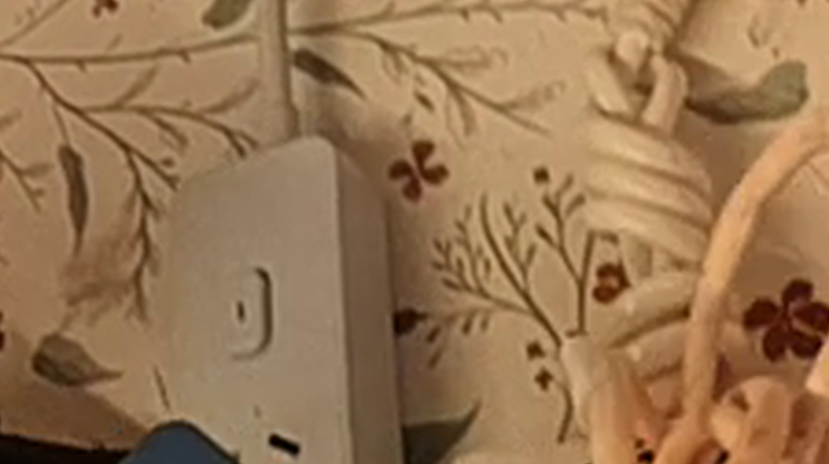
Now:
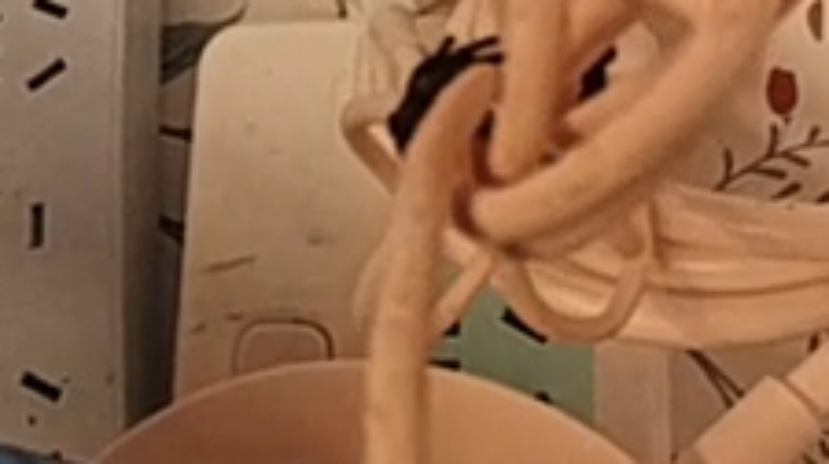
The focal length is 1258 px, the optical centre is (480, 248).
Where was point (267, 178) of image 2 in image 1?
out of view
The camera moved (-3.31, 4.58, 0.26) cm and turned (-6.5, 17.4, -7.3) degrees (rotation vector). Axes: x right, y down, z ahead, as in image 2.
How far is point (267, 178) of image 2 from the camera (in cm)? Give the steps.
Match in image 1: out of view, so can't triangulate
Estimated depth ≈ 20.3 cm
